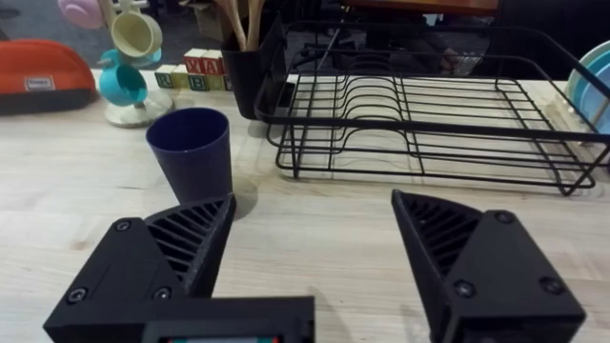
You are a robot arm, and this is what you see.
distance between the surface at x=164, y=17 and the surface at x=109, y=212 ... 4090 millimetres
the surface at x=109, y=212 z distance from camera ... 386 millimetres
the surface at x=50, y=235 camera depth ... 362 millimetres
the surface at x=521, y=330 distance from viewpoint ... 107 millimetres
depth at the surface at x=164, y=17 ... 3844 millimetres
